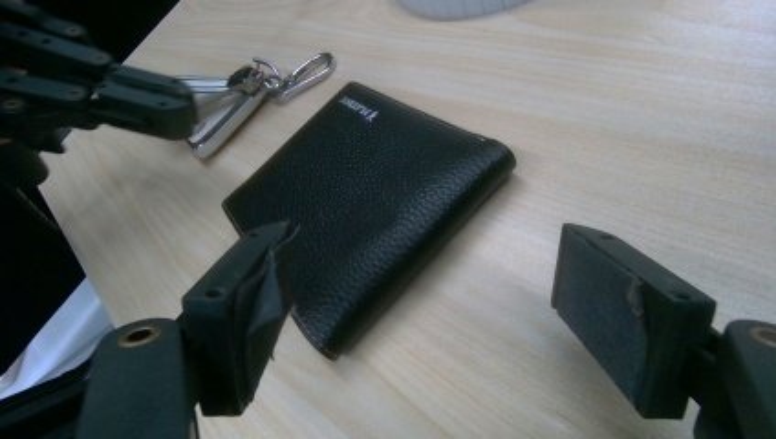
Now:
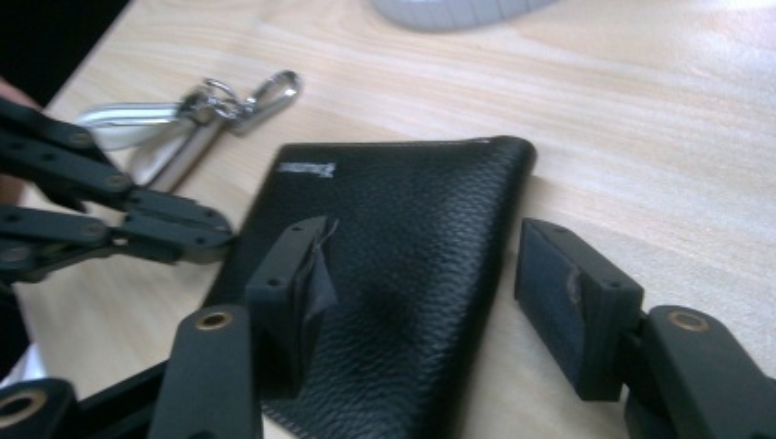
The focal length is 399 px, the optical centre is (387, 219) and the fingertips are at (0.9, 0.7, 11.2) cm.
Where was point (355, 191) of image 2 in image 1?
[381, 140]
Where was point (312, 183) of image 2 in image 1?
[357, 122]
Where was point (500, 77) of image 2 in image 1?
[501, 50]
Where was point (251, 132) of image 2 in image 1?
[291, 101]
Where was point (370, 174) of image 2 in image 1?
[396, 131]
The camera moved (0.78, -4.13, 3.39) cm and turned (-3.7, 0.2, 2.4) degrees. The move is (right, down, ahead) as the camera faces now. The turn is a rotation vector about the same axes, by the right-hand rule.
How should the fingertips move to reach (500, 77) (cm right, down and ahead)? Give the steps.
Match in image 1: (501, 50)
Lens distortion: small
Corrected for the turn = (501, 50) rotated by (3.7, -0.2, -2.4) degrees = (495, 14)
Disparity in y = 14 - 77 = -63 px
Pixels from centre = 14 - 219 = -205 px
Depth = (focal length * move down - pixels from centre * move ahead) / disparity = (399 * (-4.13) - (-205) * 3.39) / (-63) = (-1647.87 - (-694.95)) / (-63) = -952.92 / (-63) = 15.1 cm
Right of the camera = (x - centre x) * depth / focal length = (500 - 387) * 15.1 / 399 = 4.3 cm
Down from the camera = (y - centre y) * depth / focal length = (77 - 219) * 15.1 / 399 = -5.4 cm
Offset = (right, down, depth) - fingertips = (4.3, -5.4, 15.1) - (0.9, 0.7, 11.2) = (3.4, -6.1, 3.9) cm
If I closed now, would that point be between the fingertips? no
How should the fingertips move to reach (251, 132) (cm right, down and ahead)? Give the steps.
Match in image 1: (291, 101)
Lens distortion: small
Corrected for the turn = (291, 101) rotated by (3.7, -0.2, -2.4) degrees = (282, 77)
Disparity in y = 77 - 132 = -55 px
Pixels from centre = 77 - 219 = -142 px
Depth = (focal length * move down - pixels from centre * move ahead) / disparity = (399 * (-4.13) - (-142) * 3.39) / (-55) = (-1647.87 - (-481.38)) / (-55) = -1166.49 / (-55) = 21.2 cm
Right of the camera = (x - centre x) * depth / focal length = (251 - 387) * 21.2 / 399 = -7.2 cm
Down from the camera = (y - centre y) * depth / focal length = (132 - 219) * 21.2 / 399 = -4.6 cm
Offset = (right, down, depth) - fingertips = (-7.2, -4.6, 21.2) - (0.9, 0.7, 11.2) = (-8.1, -5.3, 10.0) cm
If I closed now, would that point be between the fingertips? no
